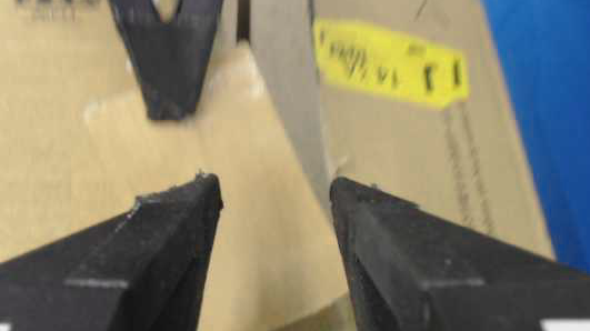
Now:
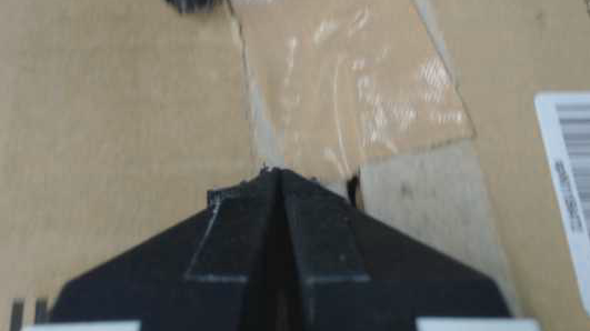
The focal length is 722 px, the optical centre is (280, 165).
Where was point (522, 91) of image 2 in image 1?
hidden
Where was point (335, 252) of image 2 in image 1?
on the gripper
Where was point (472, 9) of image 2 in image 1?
hidden
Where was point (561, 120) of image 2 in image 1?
hidden
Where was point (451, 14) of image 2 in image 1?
hidden
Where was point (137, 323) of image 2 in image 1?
on the gripper
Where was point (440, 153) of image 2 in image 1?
out of view
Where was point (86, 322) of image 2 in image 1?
on the gripper
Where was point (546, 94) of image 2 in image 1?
hidden
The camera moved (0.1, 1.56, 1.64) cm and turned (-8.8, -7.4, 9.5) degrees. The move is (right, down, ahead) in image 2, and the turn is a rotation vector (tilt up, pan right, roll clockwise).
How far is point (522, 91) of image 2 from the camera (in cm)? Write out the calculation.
Match in image 1: hidden, so can't triangulate
Estimated depth ≈ 18.7 cm
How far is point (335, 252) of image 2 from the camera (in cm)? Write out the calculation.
Match in image 1: it moves with the camera, so can't triangulate
Estimated depth ≈ 10.9 cm
